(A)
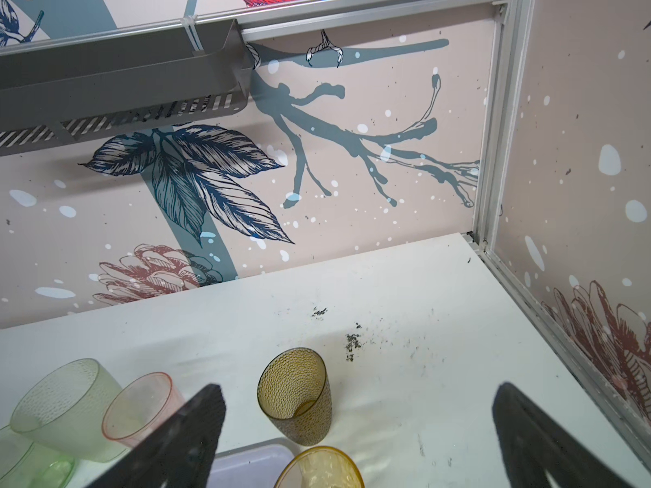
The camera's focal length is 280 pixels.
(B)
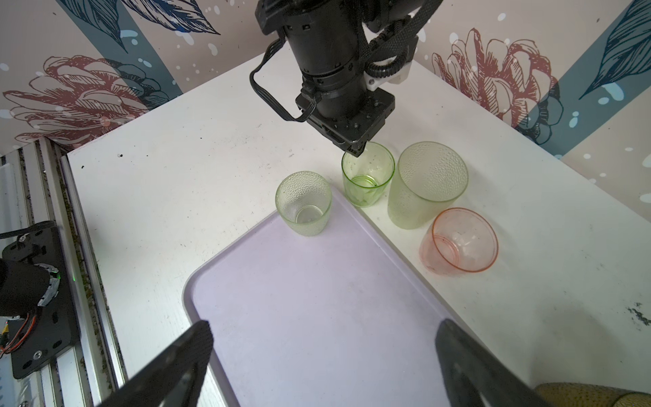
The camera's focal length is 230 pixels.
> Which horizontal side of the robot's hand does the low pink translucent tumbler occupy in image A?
Left.
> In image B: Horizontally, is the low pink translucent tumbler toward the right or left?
Right.
